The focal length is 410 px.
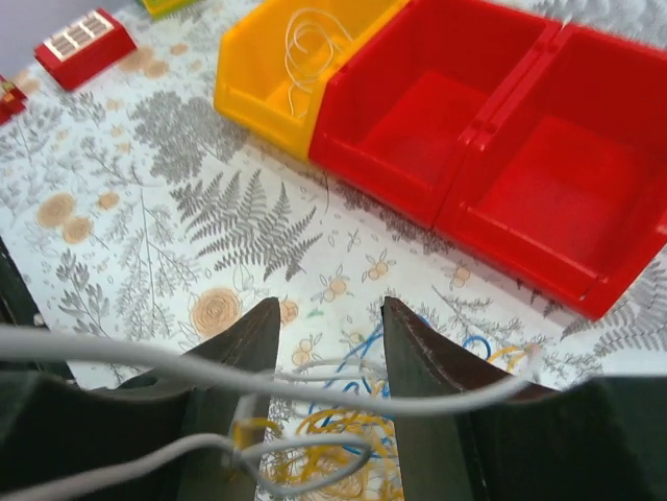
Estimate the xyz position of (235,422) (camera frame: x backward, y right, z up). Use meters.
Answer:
(-0.084, -0.020, -0.034)

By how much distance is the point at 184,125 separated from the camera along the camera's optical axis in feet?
1.400

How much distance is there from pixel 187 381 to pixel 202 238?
29.7cm

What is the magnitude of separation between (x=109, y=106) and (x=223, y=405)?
1.612ft

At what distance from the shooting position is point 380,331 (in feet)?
0.970

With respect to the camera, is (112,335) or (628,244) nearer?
(628,244)

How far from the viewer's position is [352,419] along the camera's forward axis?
26.9cm

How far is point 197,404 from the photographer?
0.204 ft

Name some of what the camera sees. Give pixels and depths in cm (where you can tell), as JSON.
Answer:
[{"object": "flowered table", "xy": [156, 209], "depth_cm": 38.0}, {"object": "yellow bin", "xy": [245, 84], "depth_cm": 39.3}, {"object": "cables", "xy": [313, 426]}]

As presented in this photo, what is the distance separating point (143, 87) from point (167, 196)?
17.4 centimetres

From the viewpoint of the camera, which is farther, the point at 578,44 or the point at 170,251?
the point at 170,251

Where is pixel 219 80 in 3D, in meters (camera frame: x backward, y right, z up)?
(-0.373, -0.105, 0.160)

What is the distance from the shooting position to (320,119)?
1.063ft

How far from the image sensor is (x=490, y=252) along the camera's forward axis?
10.88 inches

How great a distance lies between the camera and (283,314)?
313 mm

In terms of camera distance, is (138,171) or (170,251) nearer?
(170,251)

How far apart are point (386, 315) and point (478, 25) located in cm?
30.7

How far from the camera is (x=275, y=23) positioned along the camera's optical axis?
384 millimetres
